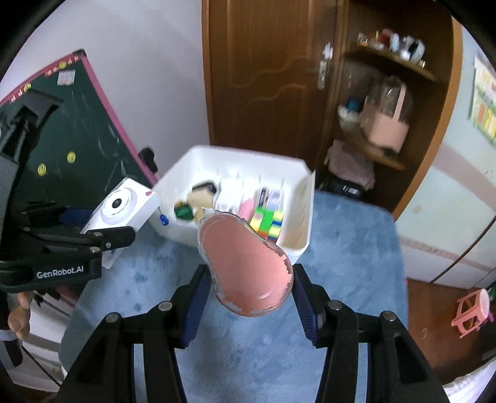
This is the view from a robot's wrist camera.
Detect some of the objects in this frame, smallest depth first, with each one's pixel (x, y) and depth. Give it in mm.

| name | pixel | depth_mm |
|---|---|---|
| colorful puzzle cube | [267, 223] | 332 |
| white storage box | [256, 170] | 463 |
| pink appliance | [386, 114] | 539 |
| wooden corner shelf | [354, 136] | 680 |
| pink cloth | [346, 163] | 913 |

